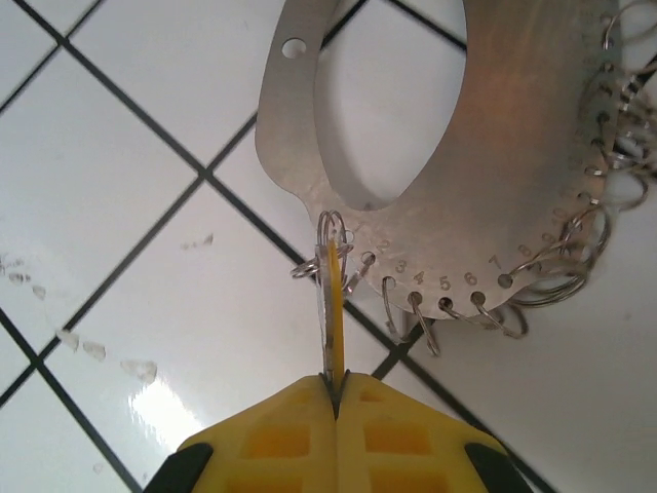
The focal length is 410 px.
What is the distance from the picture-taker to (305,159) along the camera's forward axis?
154 millimetres

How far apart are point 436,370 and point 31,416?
0.506 ft

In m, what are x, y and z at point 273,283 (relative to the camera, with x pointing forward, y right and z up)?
(0.147, -0.020, -0.012)

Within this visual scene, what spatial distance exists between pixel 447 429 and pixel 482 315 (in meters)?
0.075

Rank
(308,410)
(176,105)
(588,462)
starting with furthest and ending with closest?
(176,105) > (588,462) > (308,410)

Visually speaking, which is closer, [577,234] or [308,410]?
[308,410]

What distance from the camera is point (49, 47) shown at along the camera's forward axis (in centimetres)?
18.4

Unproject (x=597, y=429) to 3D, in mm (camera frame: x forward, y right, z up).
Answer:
(123, 83, -55)

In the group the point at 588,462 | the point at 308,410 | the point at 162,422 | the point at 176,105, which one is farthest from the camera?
the point at 176,105

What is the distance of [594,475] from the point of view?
12.1 cm

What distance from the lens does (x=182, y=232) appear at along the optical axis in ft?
0.515

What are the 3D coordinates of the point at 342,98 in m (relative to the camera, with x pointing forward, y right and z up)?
(0.155, 0.005, 0.058)

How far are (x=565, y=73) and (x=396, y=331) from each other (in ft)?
0.351

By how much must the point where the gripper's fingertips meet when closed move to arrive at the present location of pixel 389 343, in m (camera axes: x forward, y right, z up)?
(0.044, 0.019, 0.003)

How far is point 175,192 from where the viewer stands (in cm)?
16.0

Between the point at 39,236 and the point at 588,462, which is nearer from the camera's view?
the point at 588,462

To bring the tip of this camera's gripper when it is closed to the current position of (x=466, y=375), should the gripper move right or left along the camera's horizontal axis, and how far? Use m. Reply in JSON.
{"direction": "right", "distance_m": 0.043}

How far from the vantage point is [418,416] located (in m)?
0.071

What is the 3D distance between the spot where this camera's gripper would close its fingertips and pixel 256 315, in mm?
61

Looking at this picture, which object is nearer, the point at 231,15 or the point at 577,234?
the point at 577,234

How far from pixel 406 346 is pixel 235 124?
106 millimetres

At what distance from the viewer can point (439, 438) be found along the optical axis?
0.210ft

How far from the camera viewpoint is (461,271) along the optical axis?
137mm

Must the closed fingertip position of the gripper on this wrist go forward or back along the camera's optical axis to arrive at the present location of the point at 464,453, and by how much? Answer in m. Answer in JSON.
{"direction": "back", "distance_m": 0.034}

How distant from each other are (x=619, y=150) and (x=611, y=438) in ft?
0.302

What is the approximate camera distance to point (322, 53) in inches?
6.29

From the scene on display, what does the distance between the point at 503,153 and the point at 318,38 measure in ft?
0.278
